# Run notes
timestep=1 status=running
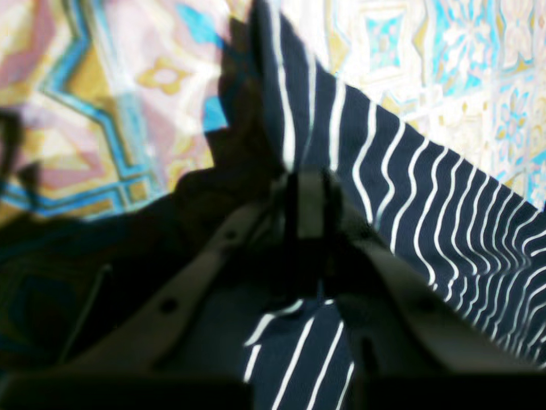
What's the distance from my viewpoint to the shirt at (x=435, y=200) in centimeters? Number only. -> 19.8
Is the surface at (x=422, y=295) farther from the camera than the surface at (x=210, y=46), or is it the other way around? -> surface at (x=210, y=46)
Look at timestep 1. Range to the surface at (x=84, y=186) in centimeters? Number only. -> 10.8
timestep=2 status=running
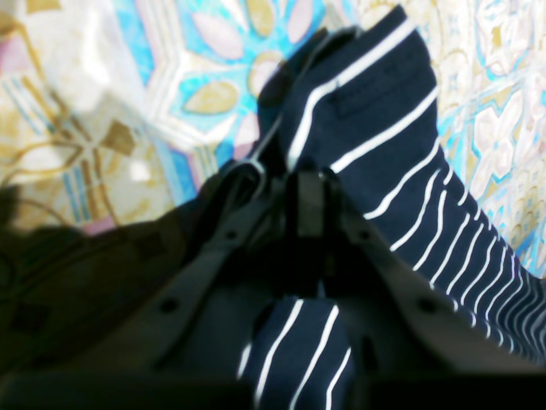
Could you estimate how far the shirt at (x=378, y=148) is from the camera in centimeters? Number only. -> 11.6
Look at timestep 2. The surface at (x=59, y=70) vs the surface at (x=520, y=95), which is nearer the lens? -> surface at (x=59, y=70)
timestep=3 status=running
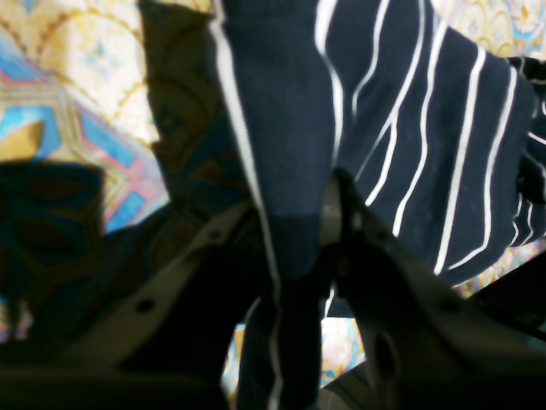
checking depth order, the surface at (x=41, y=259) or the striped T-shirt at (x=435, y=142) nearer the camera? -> surface at (x=41, y=259)
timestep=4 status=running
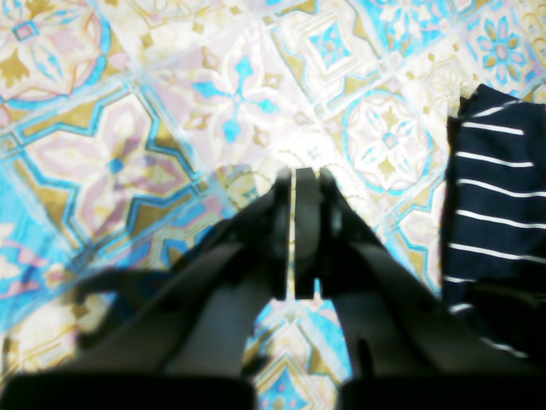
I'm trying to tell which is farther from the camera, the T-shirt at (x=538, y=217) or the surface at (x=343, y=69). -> T-shirt at (x=538, y=217)
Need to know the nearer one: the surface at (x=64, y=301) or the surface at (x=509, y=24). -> surface at (x=64, y=301)
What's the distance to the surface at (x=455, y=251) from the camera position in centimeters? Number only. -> 25.0
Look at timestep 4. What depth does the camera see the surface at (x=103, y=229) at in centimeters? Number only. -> 19.7
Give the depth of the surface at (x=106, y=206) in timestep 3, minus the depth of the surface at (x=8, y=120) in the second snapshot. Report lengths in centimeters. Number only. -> 5.6
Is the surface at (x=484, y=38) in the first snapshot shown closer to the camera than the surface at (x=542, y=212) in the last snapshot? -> Yes.
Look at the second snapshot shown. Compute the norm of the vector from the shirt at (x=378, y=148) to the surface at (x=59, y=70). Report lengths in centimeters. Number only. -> 9.7
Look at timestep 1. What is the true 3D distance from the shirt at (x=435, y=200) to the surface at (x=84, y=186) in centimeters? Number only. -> 19.3
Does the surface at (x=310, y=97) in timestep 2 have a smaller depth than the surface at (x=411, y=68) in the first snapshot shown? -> Yes.
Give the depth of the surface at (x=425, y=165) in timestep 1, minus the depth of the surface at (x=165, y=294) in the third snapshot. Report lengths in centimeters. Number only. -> 11.7
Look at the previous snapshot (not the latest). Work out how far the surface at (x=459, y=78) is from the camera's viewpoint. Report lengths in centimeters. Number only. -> 17.5
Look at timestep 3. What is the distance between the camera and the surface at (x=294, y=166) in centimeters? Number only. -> 9.4
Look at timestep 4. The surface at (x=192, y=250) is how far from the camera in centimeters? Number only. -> 20.4
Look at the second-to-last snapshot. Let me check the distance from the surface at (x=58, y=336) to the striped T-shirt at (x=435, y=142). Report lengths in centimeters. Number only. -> 20.4
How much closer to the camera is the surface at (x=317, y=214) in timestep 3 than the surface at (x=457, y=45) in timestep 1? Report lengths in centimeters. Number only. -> 10.0
